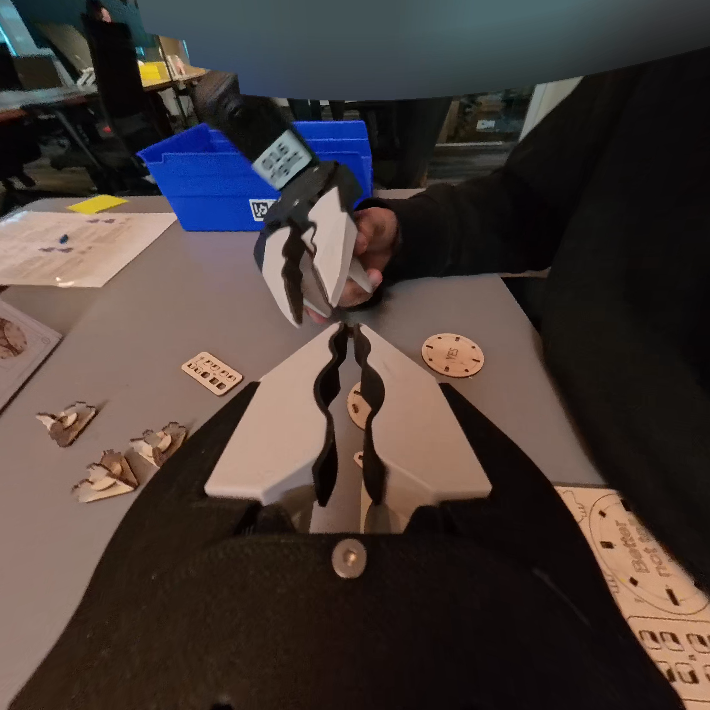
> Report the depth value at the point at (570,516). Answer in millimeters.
60 millimeters
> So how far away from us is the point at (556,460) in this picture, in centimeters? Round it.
20 centimeters
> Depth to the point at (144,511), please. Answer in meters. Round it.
0.06 meters
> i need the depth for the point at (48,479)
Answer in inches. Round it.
8 inches
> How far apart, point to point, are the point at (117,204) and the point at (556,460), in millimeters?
726 millimeters
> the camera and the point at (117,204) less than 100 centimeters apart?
Yes
